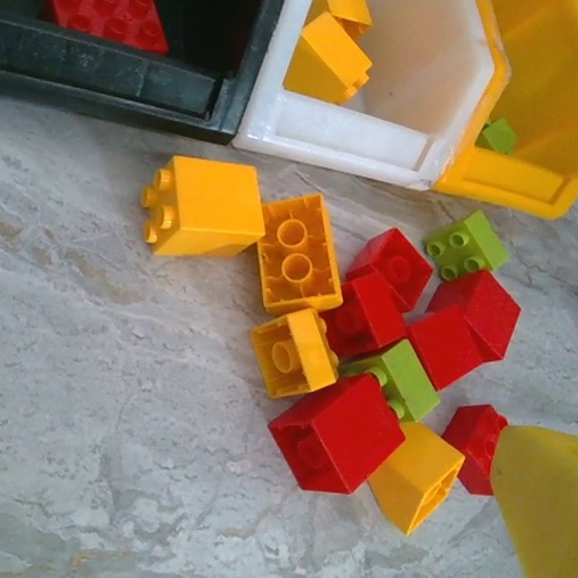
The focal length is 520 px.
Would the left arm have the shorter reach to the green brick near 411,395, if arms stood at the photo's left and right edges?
no

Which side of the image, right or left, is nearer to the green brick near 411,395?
right

